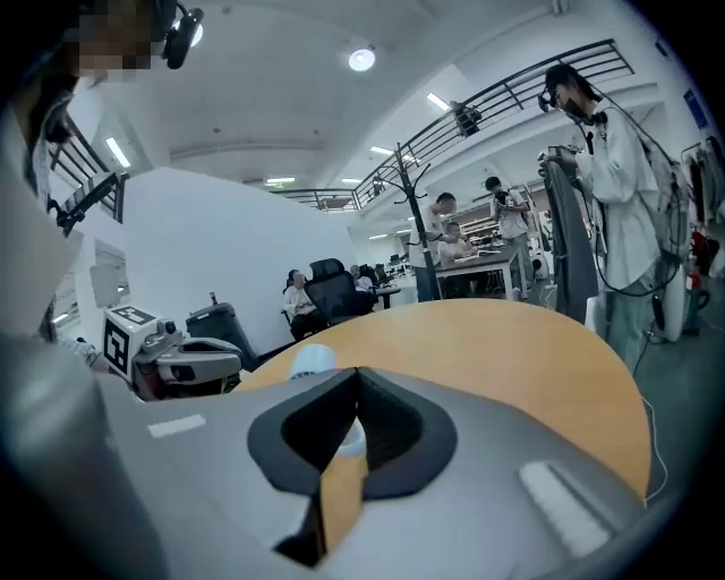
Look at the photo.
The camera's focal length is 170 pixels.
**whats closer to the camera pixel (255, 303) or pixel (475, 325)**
Pixel (475, 325)

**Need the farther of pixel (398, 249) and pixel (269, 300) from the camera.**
Pixel (398, 249)

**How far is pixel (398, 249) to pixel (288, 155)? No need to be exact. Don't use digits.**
Seventeen feet

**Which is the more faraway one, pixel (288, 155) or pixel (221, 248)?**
Pixel (288, 155)

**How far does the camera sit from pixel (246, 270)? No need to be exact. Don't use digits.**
Seven feet

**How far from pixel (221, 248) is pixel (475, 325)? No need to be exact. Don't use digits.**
Nine feet

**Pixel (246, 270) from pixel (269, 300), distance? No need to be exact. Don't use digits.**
Two feet

